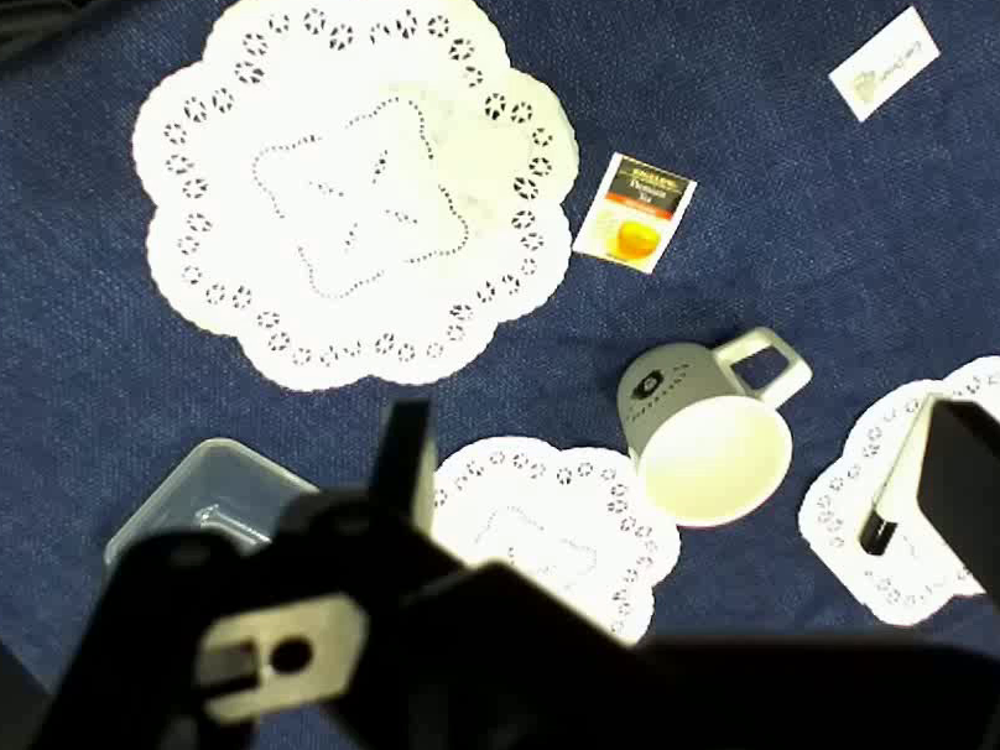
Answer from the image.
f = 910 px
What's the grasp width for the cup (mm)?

The width of the cup is 92 mm.

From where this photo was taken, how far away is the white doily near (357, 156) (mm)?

The range from the camera to the white doily near (357, 156) is 513 mm.

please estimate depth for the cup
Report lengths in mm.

From the lens, the cup is about 549 mm away.

